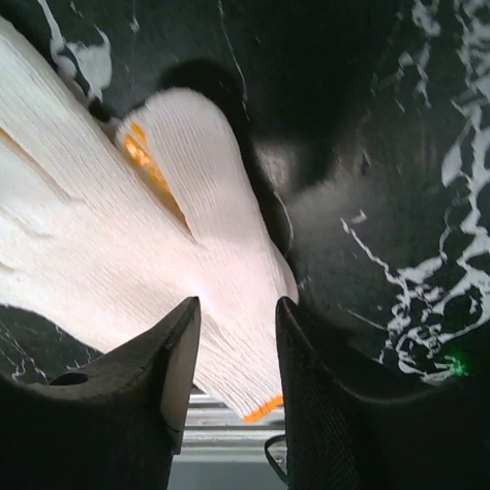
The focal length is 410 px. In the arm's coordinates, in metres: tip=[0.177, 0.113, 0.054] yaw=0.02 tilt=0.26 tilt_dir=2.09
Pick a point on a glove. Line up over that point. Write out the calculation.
Glove: at (54, 230)
Where the gripper would land: (247, 259)
Offset right in the picture ≈ -0.085 m
Offset up in the picture ≈ 0.008 m
Picture right, in the arm's axes = (cos(yaw), sin(yaw)) = (cos(0.02), sin(0.02)) = (1.000, 0.020)
Picture up, in the arm's axes = (-sin(yaw), cos(yaw)) = (-0.020, 1.000)
Move = offset right × picture right + offset up × picture up = -0.085 × (1.000, 0.020) + 0.008 × (-0.020, 1.000) = (-0.085, 0.006) m
Target = tip + move = (0.177, 0.113) + (-0.085, 0.006) = (0.092, 0.119) m
Length of the move = √((-0.085)² + 0.006²) = 0.085 m
Lined up before moving (within 0.02 m)? 0.085 ≥ 0.02, so no
